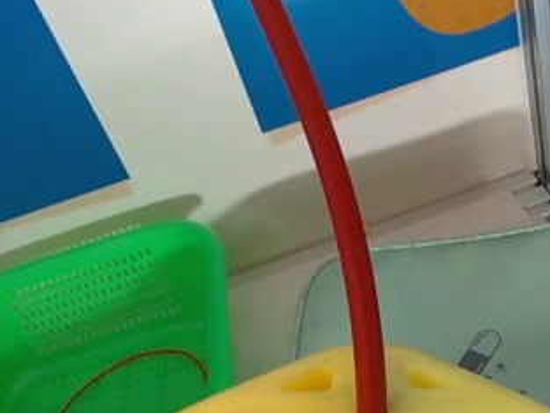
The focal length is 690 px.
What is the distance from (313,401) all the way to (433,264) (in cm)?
43.3

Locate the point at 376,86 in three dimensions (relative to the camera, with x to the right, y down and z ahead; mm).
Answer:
(93, -108, 614)

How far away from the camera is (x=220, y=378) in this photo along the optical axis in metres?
0.471

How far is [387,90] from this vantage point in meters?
0.618

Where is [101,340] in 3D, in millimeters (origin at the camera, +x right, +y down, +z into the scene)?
(-154, 118, 661)

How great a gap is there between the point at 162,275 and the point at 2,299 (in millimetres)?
136

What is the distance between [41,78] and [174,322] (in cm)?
24.2

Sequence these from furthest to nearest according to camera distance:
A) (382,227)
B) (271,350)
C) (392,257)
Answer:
(382,227), (271,350), (392,257)

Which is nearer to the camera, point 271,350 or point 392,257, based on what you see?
point 392,257

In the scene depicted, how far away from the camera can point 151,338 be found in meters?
0.651

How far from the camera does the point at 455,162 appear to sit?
0.679 m

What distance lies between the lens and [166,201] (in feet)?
2.151

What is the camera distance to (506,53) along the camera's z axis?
0.612 meters

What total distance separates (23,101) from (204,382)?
272 millimetres

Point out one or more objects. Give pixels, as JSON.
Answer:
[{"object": "trailing red cable", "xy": [315, 120]}]

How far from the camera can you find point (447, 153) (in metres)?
0.669

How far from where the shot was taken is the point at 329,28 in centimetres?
57.3

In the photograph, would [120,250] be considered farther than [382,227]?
No
